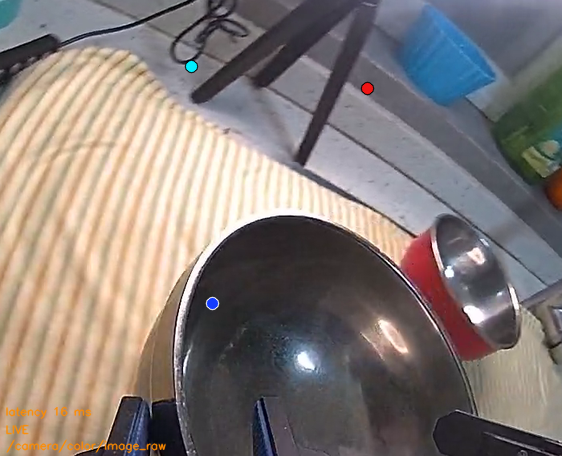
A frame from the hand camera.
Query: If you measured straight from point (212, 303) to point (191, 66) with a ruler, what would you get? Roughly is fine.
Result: 32 centimeters
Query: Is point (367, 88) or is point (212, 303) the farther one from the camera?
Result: Point (367, 88)
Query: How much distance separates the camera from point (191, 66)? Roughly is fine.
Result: 43 centimeters
